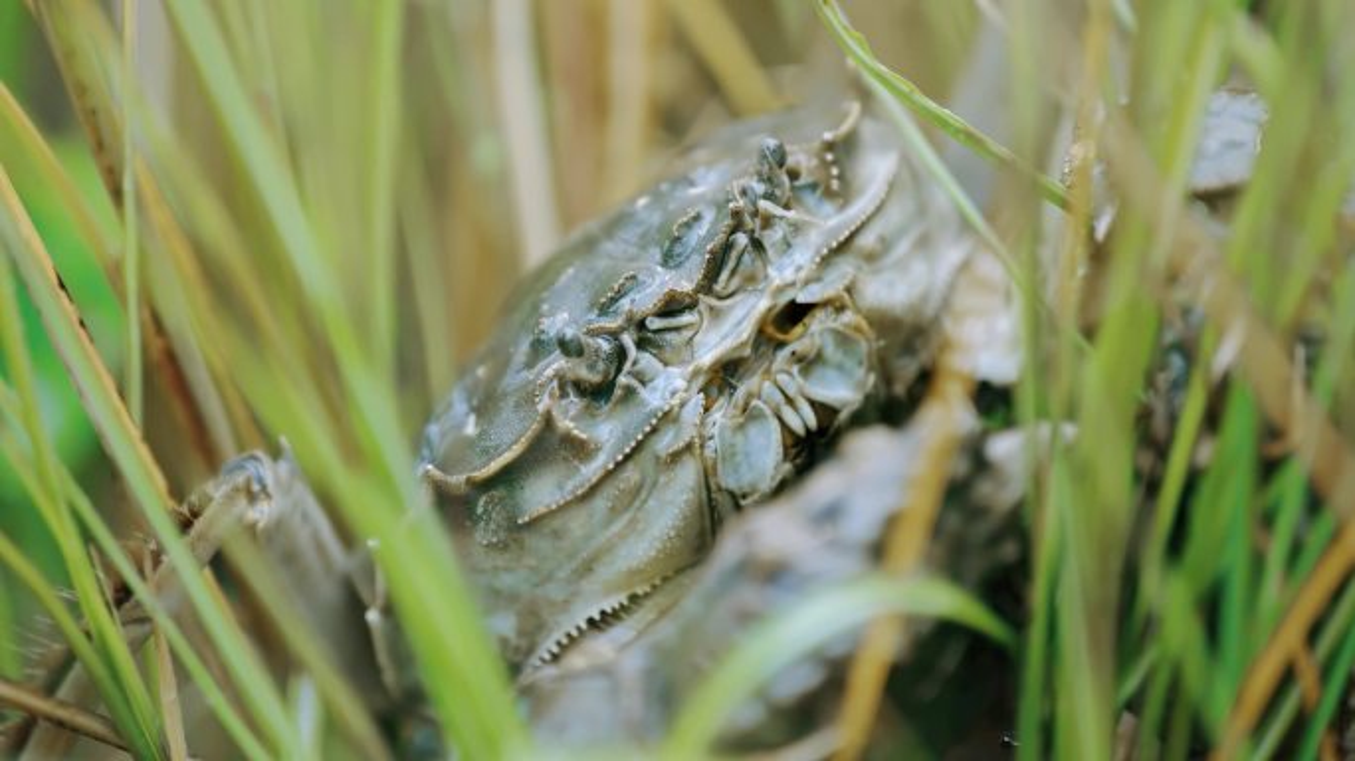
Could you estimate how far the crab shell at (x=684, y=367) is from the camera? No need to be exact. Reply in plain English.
Close to 20 cm.

